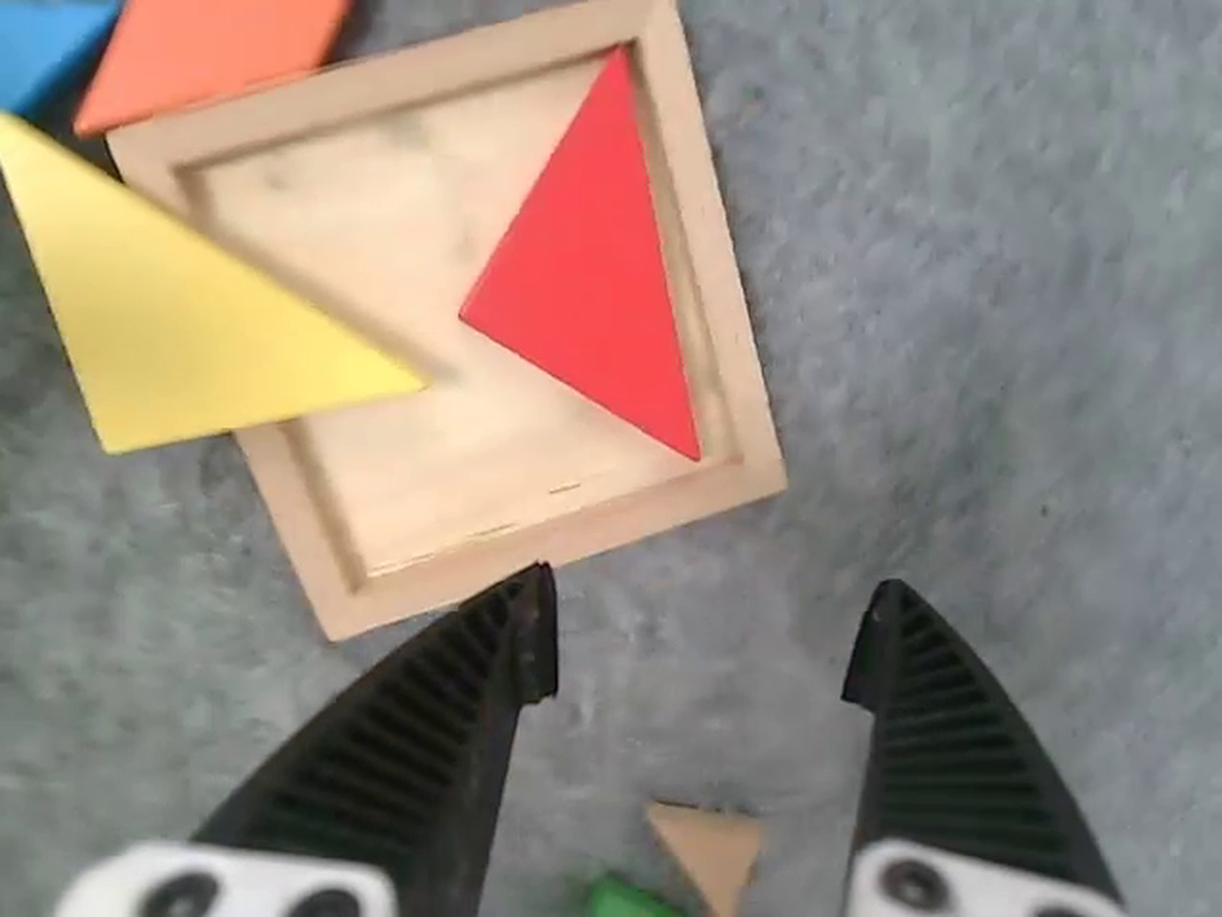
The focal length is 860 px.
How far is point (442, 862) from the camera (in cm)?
8.0
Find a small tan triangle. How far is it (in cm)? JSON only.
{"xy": [701, 849], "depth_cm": 24.8}
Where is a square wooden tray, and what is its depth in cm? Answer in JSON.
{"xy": [705, 249], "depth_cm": 21.3}
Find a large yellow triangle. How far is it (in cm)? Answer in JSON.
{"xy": [172, 316], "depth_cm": 18.1}
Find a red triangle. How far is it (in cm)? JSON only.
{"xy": [592, 287], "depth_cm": 20.7}
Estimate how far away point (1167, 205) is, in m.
0.234
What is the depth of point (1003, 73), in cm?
21.8
